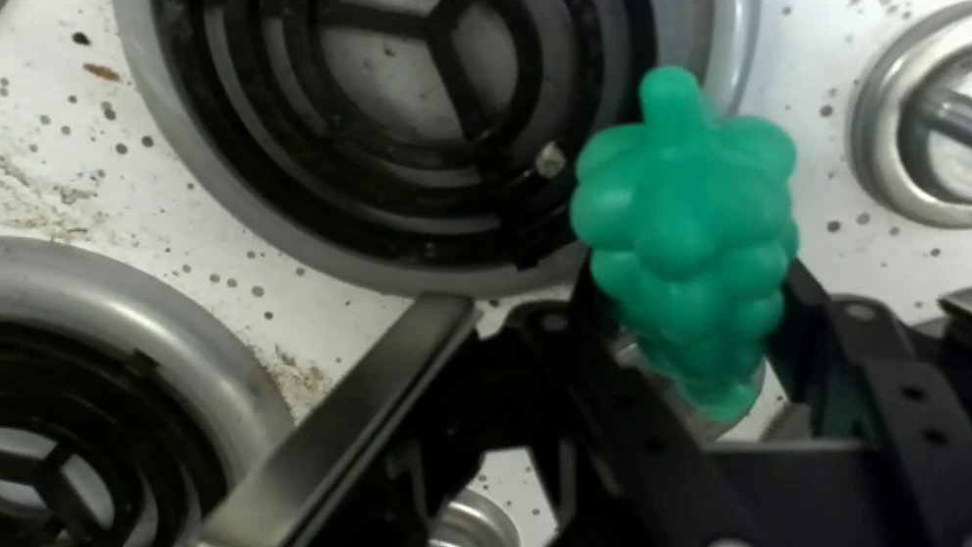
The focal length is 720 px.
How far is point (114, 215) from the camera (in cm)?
18.4
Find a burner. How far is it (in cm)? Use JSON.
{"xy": [419, 194], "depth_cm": 16.4}
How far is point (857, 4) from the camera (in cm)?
15.7
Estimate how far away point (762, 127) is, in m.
0.138
